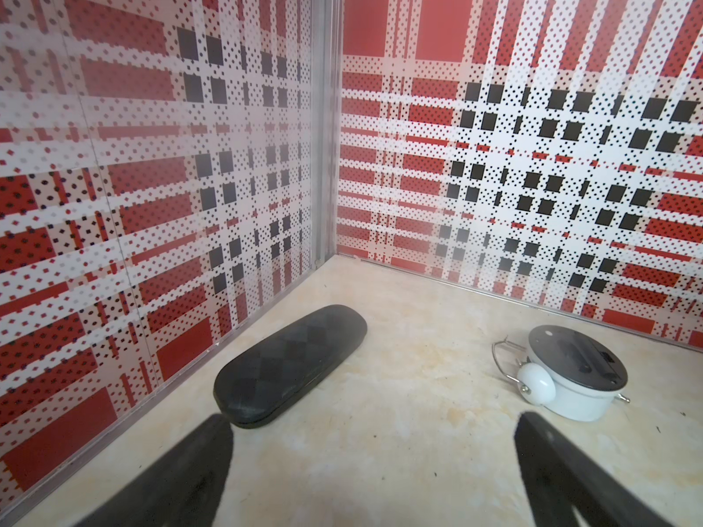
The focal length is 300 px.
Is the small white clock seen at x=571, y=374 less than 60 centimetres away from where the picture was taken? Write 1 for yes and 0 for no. 1
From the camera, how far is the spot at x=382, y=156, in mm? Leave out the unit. 497
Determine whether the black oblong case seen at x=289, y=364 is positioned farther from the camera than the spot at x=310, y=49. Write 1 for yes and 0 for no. 0
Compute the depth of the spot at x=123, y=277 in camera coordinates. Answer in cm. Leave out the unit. 28.4
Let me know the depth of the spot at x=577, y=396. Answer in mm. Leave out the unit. 257
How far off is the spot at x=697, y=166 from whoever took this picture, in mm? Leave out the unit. 344
